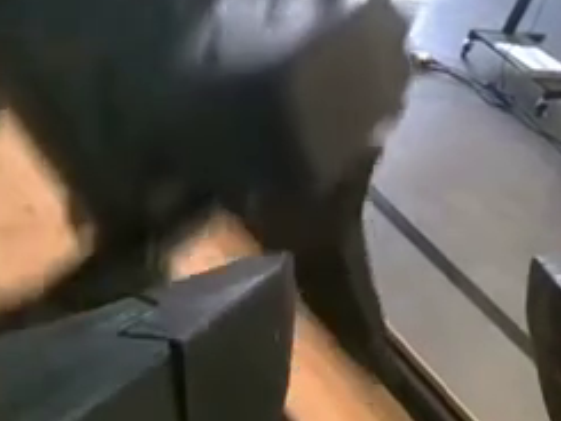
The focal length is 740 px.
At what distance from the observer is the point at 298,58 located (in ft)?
0.520

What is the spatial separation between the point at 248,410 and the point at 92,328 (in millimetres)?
20

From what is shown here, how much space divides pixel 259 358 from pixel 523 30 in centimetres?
397.8

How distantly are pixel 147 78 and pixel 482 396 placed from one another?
1720 millimetres

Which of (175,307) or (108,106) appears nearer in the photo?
(175,307)

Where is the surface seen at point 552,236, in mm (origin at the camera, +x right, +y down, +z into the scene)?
(927, 90, 2451)

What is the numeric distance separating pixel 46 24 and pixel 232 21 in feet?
0.147

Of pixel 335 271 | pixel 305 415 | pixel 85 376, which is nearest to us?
pixel 85 376

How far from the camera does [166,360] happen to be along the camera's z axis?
0.064 meters

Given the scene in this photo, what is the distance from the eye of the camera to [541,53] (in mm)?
3500

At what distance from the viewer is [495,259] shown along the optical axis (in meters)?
2.229

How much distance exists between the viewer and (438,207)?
2.373 metres

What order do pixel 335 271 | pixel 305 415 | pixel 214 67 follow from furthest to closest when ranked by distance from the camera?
pixel 305 415 → pixel 335 271 → pixel 214 67

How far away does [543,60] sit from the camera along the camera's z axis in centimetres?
341.5

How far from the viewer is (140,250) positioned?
204 mm

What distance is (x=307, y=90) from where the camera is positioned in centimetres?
16.1

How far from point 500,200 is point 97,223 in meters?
2.476

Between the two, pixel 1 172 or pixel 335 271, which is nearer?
pixel 335 271

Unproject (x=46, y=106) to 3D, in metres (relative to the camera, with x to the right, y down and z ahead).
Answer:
(-0.058, -0.026, 0.190)

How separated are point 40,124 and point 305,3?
0.074 metres

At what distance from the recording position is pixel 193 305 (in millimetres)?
82

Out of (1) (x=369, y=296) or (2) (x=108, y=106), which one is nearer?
(2) (x=108, y=106)

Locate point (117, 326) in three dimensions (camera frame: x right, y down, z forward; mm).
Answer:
(-15, 11, 73)
